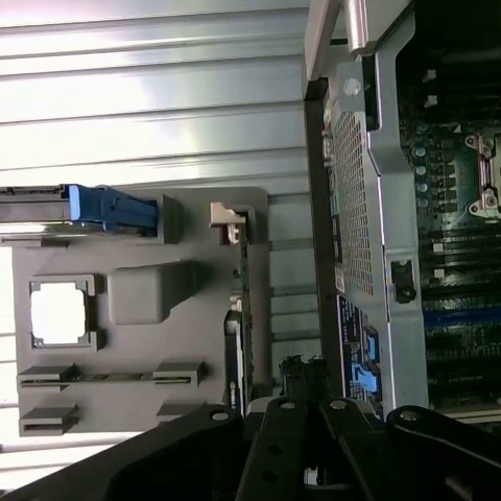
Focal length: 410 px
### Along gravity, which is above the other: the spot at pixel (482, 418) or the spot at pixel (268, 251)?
spot at pixel (482, 418)

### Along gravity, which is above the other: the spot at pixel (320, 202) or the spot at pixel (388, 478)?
spot at pixel (388, 478)

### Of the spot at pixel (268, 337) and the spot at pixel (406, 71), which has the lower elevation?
spot at pixel (268, 337)

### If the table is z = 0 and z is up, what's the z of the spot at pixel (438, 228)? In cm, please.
1.9

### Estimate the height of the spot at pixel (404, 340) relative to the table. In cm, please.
16.7

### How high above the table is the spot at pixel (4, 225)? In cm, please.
15.3

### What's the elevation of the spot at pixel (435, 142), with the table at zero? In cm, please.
2.0

